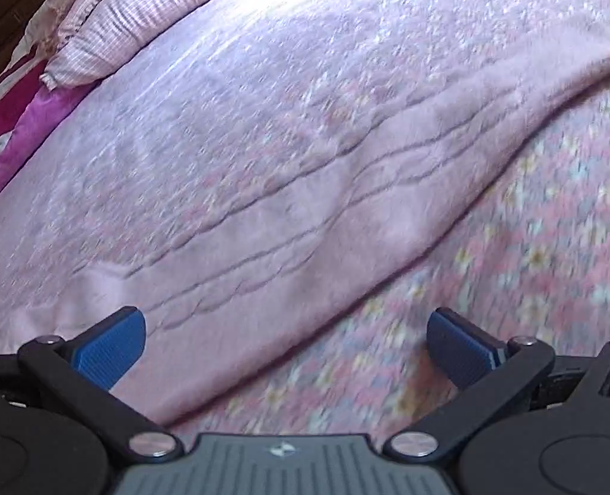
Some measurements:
I want to know how far the spot at pixel [471, 399] is from the camera. 7.1 centimetres.
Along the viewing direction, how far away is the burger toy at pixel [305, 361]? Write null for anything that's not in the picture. null
In this picture, how far from the camera is the floral bedspread at pixel [583, 342]? Write null for anything that's not in the picture. 11.1 centimetres.
